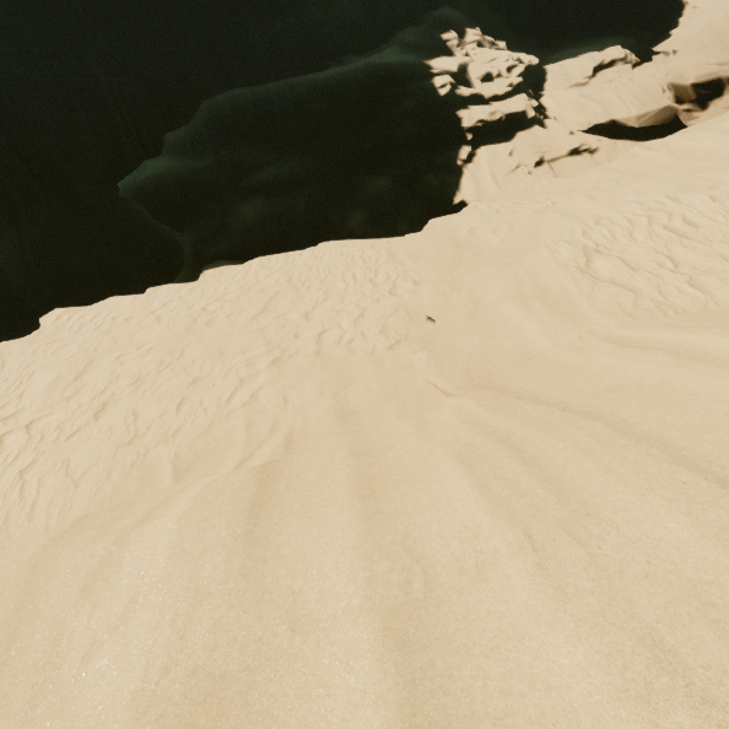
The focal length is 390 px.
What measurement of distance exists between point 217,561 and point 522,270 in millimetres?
4517

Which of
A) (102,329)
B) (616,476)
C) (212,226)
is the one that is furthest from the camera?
(212,226)

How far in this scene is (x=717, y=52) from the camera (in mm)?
16461

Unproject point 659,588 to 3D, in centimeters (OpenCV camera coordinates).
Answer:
(114, 86, 148)

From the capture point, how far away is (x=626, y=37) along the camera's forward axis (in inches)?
830

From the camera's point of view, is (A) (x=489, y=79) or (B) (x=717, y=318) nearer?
(B) (x=717, y=318)

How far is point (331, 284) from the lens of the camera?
10.4 m

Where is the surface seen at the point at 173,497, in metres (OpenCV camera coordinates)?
(-1.48, 1.04, 3.05)

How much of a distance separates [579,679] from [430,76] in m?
21.0

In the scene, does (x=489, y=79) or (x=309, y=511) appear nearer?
(x=309, y=511)

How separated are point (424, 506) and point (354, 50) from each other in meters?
22.7

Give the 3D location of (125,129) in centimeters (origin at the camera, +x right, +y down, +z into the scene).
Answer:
(-1080, -1061, 1818)

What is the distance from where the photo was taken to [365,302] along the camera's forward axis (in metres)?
9.10

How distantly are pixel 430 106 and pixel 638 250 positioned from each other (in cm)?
1514

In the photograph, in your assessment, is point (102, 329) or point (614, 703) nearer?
point (614, 703)

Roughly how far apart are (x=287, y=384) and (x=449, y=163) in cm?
1464

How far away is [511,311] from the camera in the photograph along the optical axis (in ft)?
15.2

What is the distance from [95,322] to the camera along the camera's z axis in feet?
32.8

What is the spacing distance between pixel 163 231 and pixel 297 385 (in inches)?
728

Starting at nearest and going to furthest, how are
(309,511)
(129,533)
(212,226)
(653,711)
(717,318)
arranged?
(653,711)
(309,511)
(129,533)
(717,318)
(212,226)

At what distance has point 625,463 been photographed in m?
2.13

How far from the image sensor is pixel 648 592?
1472mm

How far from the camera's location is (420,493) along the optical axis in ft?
7.22
